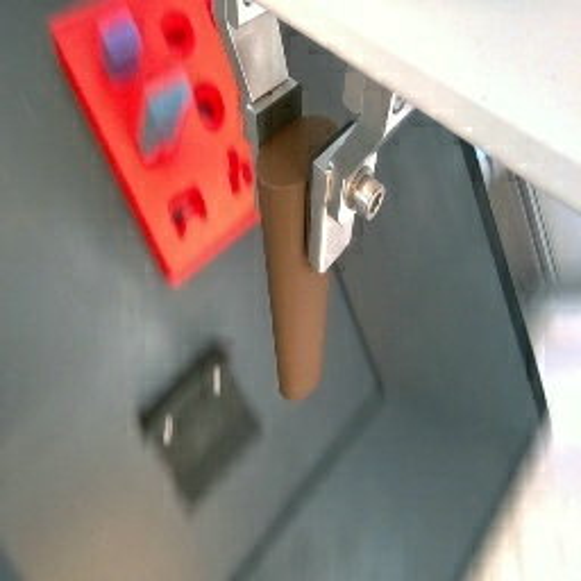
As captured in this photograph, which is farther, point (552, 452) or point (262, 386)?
point (552, 452)

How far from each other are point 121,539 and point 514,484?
1.840 feet

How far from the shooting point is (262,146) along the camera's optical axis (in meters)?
0.135

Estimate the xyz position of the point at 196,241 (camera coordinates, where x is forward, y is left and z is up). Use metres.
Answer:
(0.416, 0.103, 0.043)

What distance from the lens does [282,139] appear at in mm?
135

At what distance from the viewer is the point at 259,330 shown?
0.507 meters

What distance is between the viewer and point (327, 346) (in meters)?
0.560

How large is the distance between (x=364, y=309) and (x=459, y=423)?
0.212m

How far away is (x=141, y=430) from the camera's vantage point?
0.419 meters

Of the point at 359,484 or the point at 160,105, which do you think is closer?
the point at 160,105

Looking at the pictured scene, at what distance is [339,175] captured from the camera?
112 millimetres

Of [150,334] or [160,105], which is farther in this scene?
[150,334]

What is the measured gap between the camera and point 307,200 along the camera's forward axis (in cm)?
12.7

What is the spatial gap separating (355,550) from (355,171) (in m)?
0.496

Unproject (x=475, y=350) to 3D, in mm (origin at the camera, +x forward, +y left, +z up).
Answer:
(537, -292, -69)

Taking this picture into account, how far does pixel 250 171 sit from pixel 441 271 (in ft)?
0.971

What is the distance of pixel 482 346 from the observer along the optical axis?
53.2 cm

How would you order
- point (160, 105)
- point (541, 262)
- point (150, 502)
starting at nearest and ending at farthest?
point (160, 105) → point (150, 502) → point (541, 262)

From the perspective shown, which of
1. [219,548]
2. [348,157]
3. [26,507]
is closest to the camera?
[348,157]

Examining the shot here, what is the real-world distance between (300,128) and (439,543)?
0.526 m

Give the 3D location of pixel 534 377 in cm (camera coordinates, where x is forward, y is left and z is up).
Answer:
(56.1, -40.1, -10.5)

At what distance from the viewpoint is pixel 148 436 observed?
1.361 ft

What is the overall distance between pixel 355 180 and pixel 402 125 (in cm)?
41.1
